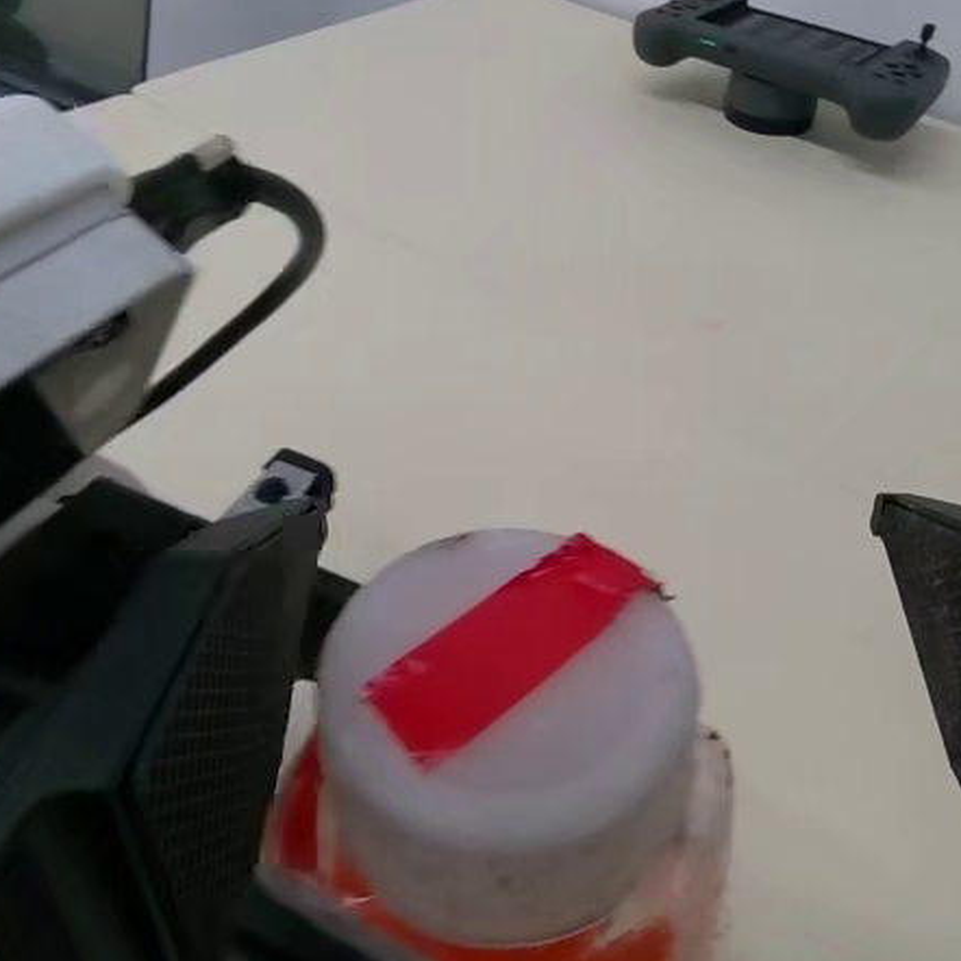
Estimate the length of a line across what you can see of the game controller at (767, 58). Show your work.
Real size ≈ 20.2 cm
Edge pixels: (635, 23), (931, 102)
Apparent size = √((931 - 635)² + (102 - 23)²) = 306 px
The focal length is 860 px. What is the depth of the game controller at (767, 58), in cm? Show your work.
Depth = focal length × real size / apparent size = 860 × 20.2 / 306 = 56.8 cm
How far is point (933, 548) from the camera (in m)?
0.089
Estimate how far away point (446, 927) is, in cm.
9.4
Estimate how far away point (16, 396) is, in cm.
9.3
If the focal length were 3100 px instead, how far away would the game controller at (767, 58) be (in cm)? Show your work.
Depth = focal length × real size / apparent size = 3100 × 20.2 / 306 = 204.6 cm
